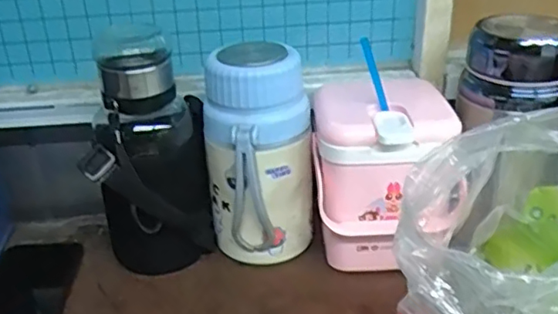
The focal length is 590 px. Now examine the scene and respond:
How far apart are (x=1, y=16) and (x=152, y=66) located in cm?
15.6

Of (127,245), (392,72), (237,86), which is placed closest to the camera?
(237,86)

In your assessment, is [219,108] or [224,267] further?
[224,267]

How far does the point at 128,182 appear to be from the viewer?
483mm

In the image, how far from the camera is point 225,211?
542mm

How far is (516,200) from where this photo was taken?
1.772 ft

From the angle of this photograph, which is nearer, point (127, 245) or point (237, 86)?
point (237, 86)

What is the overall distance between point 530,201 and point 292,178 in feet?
0.657

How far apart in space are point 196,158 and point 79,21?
0.559 feet

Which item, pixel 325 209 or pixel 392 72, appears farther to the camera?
pixel 392 72

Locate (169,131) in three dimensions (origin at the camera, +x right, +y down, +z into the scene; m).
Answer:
(-0.091, -0.021, 0.492)

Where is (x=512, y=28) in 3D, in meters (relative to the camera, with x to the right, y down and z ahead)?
(0.201, -0.111, 0.517)

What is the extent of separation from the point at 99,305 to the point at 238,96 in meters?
0.218

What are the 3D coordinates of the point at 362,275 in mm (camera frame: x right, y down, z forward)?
(75, 107, 540)

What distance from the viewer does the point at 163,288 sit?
530 millimetres

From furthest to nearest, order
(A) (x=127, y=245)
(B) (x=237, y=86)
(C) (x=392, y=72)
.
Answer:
1. (C) (x=392, y=72)
2. (A) (x=127, y=245)
3. (B) (x=237, y=86)

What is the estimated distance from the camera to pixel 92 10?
0.539 m

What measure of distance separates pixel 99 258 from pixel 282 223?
0.597ft

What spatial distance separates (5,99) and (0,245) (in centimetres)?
14.2

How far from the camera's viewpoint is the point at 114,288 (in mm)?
530

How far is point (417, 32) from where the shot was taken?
0.584 metres

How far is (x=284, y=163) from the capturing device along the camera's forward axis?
0.509 metres

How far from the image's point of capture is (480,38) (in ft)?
1.644
